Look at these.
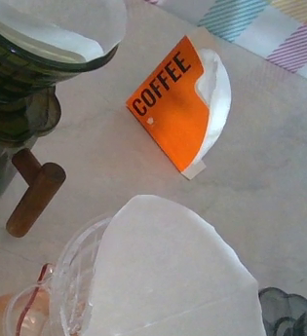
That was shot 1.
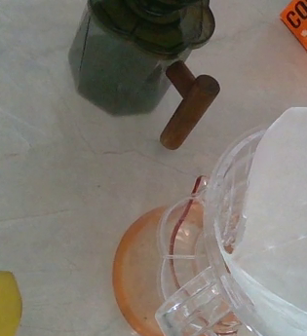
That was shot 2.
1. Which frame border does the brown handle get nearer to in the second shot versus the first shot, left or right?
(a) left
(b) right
(b) right
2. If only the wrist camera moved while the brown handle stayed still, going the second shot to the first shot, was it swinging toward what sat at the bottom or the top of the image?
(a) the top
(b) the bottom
(a) the top
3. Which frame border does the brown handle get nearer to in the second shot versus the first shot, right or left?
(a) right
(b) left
(a) right
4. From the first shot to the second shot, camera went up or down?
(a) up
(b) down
(b) down
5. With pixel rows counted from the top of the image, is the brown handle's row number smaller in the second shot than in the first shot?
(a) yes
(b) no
(a) yes
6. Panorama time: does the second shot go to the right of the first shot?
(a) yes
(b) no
(b) no
